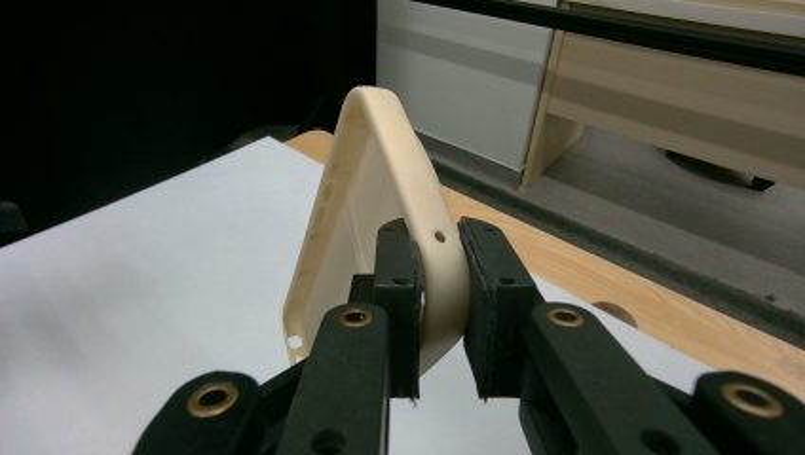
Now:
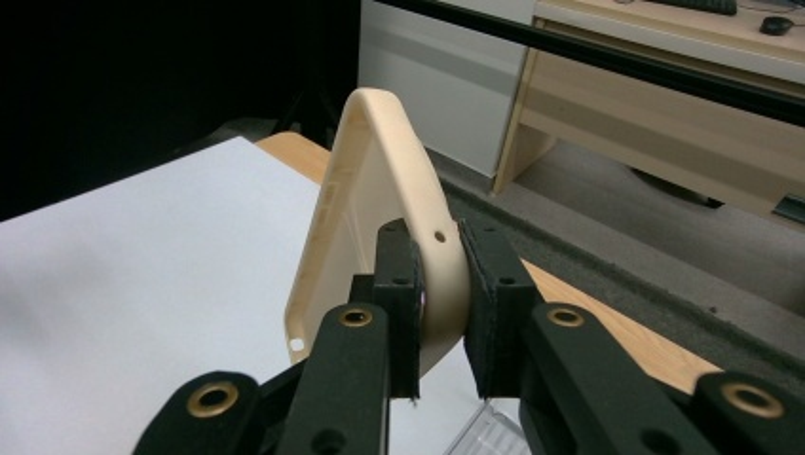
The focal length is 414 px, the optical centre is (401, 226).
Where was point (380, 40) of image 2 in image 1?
[398, 39]
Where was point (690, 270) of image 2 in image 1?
[739, 257]
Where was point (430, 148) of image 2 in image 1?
[451, 145]
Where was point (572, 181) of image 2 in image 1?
[603, 170]
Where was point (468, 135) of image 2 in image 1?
[493, 129]
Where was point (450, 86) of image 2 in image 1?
[473, 80]
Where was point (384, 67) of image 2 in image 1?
[402, 66]
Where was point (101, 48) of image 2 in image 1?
[126, 62]
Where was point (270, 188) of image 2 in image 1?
[303, 187]
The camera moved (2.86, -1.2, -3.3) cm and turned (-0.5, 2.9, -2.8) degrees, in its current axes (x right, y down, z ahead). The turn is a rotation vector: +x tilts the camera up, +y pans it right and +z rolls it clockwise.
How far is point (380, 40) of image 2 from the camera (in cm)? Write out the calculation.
Match in image 1: (398, 39)
Lens distortion: small
Without the rotation = (398, 39) rotated by (0.5, -2.9, 2.8) degrees = (386, 34)
Shift in x = 386 - 380 = 6 px, too small to triangulate
Depth ~ 168.2 cm
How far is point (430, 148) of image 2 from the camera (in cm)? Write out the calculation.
Match in image 1: (451, 145)
Lens distortion: small
Without the rotation = (451, 145) rotated by (0.5, -2.9, 2.8) degrees = (434, 144)
Shift in x = 434 - 430 = 4 px, too small to triangulate
Depth ~ 180.7 cm
